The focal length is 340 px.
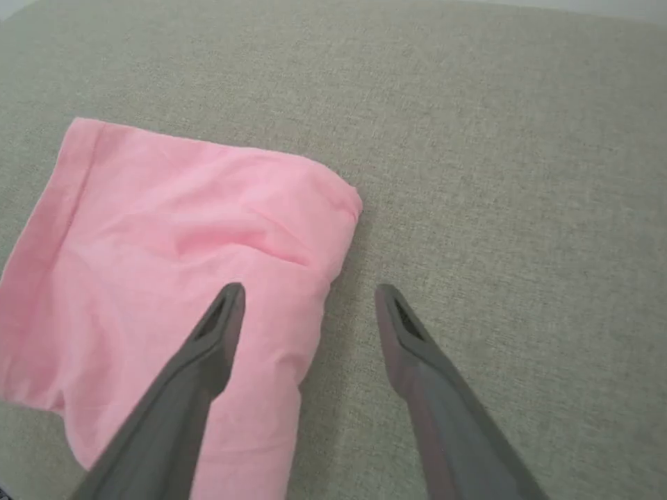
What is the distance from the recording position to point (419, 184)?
0.205 metres

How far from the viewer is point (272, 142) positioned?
0.230 m

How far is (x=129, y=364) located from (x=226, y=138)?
6.23 inches

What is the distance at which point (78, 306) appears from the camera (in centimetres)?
15.7

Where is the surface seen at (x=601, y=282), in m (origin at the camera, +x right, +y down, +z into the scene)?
(0.130, 0.016, 0.172)

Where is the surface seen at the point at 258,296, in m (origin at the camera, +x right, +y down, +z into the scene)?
(-0.032, 0.020, 0.143)

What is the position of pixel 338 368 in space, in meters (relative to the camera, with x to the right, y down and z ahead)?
(0.002, 0.059, 0.172)

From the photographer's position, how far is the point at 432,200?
20.0 cm

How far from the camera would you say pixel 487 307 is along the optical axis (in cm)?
17.4

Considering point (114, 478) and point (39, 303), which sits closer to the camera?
point (114, 478)

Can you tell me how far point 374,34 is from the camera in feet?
0.925

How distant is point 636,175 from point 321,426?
0.219 meters

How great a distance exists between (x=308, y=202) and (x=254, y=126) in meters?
0.106

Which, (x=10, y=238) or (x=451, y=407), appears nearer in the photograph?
(x=451, y=407)

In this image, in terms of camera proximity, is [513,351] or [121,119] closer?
[513,351]

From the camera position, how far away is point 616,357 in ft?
0.521

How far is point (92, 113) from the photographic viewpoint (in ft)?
0.873

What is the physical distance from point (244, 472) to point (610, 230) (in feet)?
0.681

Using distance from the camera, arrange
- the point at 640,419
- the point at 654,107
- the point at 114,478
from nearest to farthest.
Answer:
the point at 114,478 < the point at 640,419 < the point at 654,107

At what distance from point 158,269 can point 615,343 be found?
0.702ft

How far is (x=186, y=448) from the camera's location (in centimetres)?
6.3

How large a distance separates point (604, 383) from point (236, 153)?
20.5 centimetres

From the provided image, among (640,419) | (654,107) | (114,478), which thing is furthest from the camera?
(654,107)
